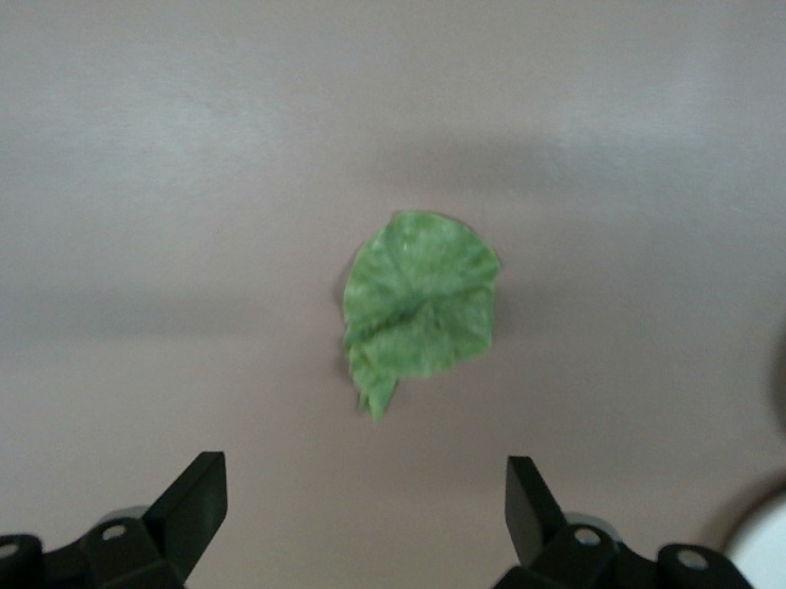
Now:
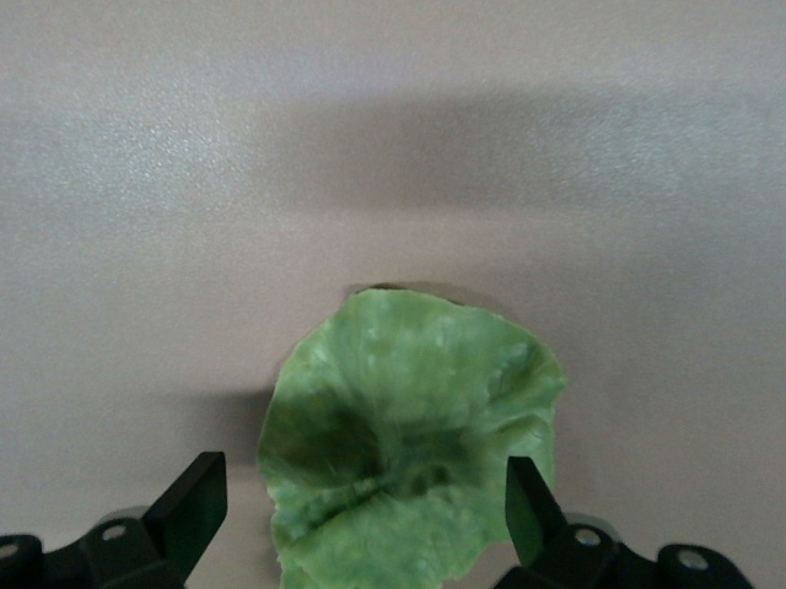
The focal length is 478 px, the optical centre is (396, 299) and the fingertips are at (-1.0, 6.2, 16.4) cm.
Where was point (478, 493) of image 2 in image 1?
[453, 323]
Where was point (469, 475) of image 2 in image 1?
[449, 312]
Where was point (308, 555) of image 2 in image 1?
[368, 345]
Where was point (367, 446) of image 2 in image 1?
[399, 293]
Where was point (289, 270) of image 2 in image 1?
[362, 206]
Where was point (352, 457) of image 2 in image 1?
[391, 298]
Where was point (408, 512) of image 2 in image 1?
[418, 328]
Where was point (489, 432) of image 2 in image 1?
[460, 290]
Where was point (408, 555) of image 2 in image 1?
[416, 352]
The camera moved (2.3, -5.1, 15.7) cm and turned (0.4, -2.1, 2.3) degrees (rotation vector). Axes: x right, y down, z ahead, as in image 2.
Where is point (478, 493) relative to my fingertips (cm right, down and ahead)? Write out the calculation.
In image 1: (453, 323)
Lens distortion: small
With the camera's turn undone = (453, 323) rotated by (-0.4, 2.1, -2.3) degrees = (472, 324)
Parallax in y = 324 − 493 = -169 px
Pixels from centre = 324 − 299 = 25 px
Depth = (focal length × move down − pixels from centre × move ahead) / parallax = (478 × (-5.1) − 25 × 15.7) / (-169) = (-2437.8 − 392.5) / (-169) = -2830.3 / (-169) = 16.7 cm
Right of the camera = (x − centre x) × depth / focal length = (478 − 396) × 16.7 / 478 = 2.9 cm
Down from the camera = (y − centre y) × depth / focal length = (493 − 299) × 16.7 / 478 = 6.8 cm
Offset = (right, down, depth) − fingertips = (2.9, 6.8, 16.7) − (-1.0, 6.2, 16.4) = (3.9, 0.6, 0.3) cm
Between the fingers? maybe
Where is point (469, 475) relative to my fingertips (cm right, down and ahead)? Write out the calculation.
In image 1: (449, 312)
Lens distortion: small
With the camera's turn undone = (449, 312) rotated by (-0.4, 2.1, -2.3) degrees = (467, 313)
Parallax in y = 313 − 475 = -162 px
Pixels from centre = 313 − 299 = 14 px
Depth = (focal length × move down − pixels from centre × move ahead) / parallax = (478 × (-5.1) − 14 × 15.7) / (-162) = (-2437.8 − 219.8) / (-162) = -2657.6 / (-162) = 16.4 cm
Right of the camera = (x − centre x) × depth / focal length = (469 − 396) × 16.4 / 478 = 2.5 cm
Down from the camera = (y − centre y) × depth / focal length = (475 − 299) × 16.4 / 478 = 6.0 cm
Offset = (right, down, depth) − fingertips = (2.5, 6.0, 16.4) − (-1.0, 6.2, 16.4) = (3.5, -0.2, 0.0) cm
Between the fingers? maybe
